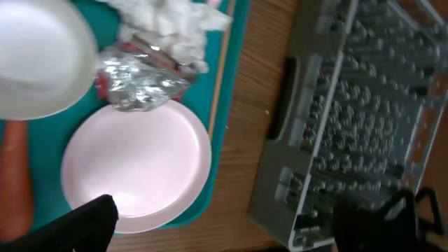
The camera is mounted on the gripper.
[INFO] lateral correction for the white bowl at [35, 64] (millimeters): 194 left
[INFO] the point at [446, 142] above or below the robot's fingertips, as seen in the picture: above
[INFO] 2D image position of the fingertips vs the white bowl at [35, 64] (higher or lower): lower
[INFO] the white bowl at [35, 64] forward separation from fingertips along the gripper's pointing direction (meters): 0.16
